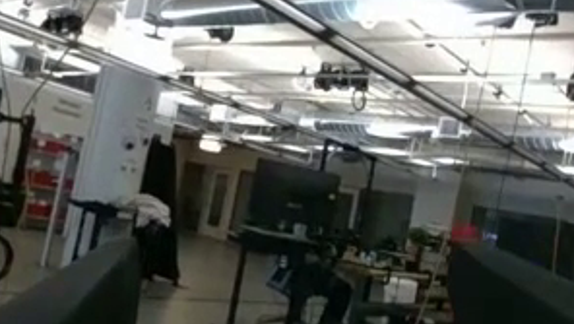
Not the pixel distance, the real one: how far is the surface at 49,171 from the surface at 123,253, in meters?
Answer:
4.109
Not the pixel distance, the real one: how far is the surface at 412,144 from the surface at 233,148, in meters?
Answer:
1.260
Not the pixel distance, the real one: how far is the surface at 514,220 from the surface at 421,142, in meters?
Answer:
0.814
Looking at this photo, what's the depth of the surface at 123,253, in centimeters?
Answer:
9.7
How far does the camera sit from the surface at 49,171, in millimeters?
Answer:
3922
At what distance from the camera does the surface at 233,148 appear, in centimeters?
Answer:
446.8
